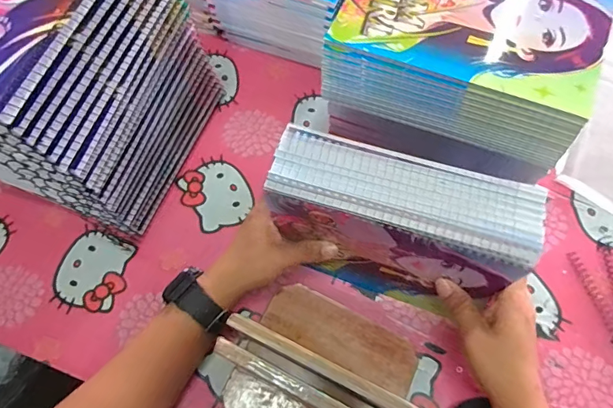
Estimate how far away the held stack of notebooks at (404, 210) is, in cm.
37.8
